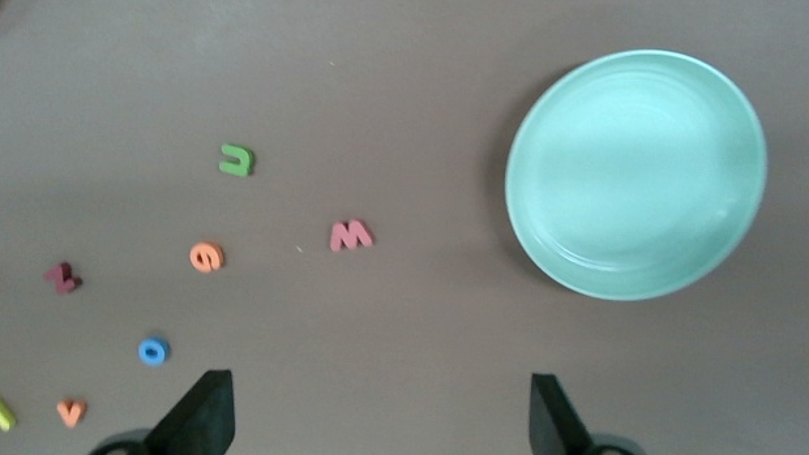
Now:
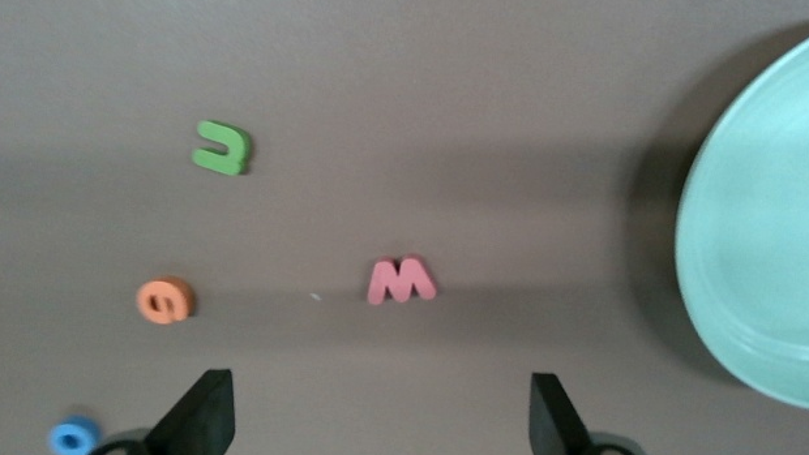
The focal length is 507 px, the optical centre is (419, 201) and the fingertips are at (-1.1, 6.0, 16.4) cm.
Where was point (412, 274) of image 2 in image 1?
[356, 230]
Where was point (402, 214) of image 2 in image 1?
[347, 193]
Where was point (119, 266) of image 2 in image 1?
[176, 236]
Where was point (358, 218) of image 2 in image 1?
[320, 197]
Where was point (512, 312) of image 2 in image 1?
[421, 251]
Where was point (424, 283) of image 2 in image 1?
[364, 236]
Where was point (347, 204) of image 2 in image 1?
[313, 189]
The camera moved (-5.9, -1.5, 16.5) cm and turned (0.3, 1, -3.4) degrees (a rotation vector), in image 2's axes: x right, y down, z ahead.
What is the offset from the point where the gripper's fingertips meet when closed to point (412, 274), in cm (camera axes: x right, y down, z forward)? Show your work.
Same point in image 1: (356, 230)
Lens distortion: small
With the camera's turn undone = (356, 230) rotated by (-0.3, -1, 3.4) degrees = (345, 229)
Disparity in x = 345 - 412 = -67 px
Pixels from centre = 345 - 419 = -74 px
Depth = (focal length * move right - pixels from centre * move ahead) / disparity = (507 * (-5.9) - (-74) * 16.5) / (-67) = (-2991.3 - (-1221)) / (-67) = -1770.3 / (-67) = 26.4 cm
Right of the camera = (x - centre x) * depth / focal length = (412 - 419) * 26.4 / 507 = -0.4 cm
Down from the camera = (y - centre y) * depth / focal length = (274 - 201) * 26.4 / 507 = 3.8 cm
From the fingertips = (right, down, depth) - fingertips = (-0.4, 3.8, 26.4) - (-1.1, 6.0, 16.4) = (0.7, -2.2, 10.0) cm
If I closed now, would that point be between the fingertips? no
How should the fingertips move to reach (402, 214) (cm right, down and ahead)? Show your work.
Same point in image 1: (347, 193)
Lens distortion: small
With the camera's turn undone = (347, 193) rotated by (-0.3, -1, 3.4) degrees = (338, 191)
Disparity in x = 338 - 402 = -64 px
Pixels from centre = 338 - 419 = -81 px
Depth = (focal length * move right - pixels from centre * move ahead) / disparity = (507 * (-5.9) - (-81) * 16.5) / (-64) = (-2991.3 - (-1336.5)) / (-64) = -1654.8 / (-64) = 25.9 cm
Right of the camera = (x - centre x) * depth / focal length = (402 - 419) * 25.9 / 507 = -0.9 cm
Down from the camera = (y - centre y) * depth / focal length = (214 - 201) * 25.9 / 507 = 0.7 cm
From the fingertips = (right, down, depth) - fingertips = (-0.9, 0.7, 25.9) - (-1.1, 6.0, 16.4) = (0.2, -5.3, 9.5) cm
If I closed now, would that point be between the fingertips? no
